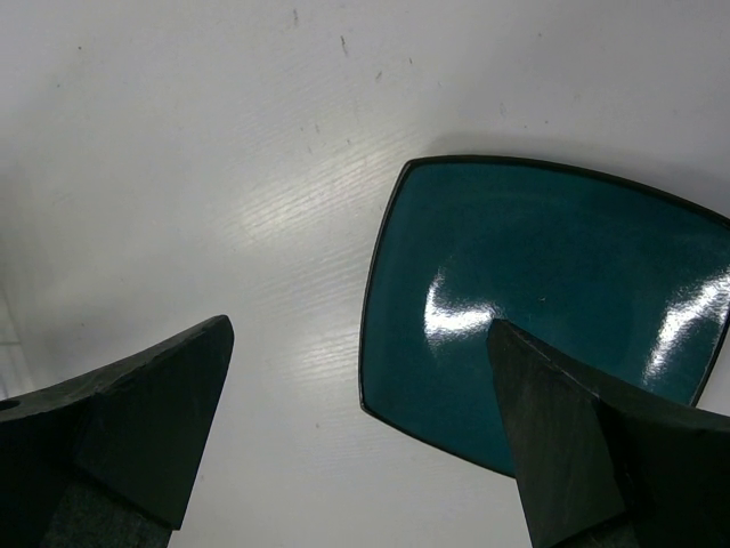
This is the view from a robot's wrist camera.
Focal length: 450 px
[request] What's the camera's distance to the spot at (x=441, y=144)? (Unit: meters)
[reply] 0.259 m
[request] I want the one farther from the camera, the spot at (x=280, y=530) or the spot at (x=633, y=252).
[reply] the spot at (x=280, y=530)
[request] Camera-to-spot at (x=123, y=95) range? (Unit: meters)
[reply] 0.328 m
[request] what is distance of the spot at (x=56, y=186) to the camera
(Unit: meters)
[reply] 0.376 m
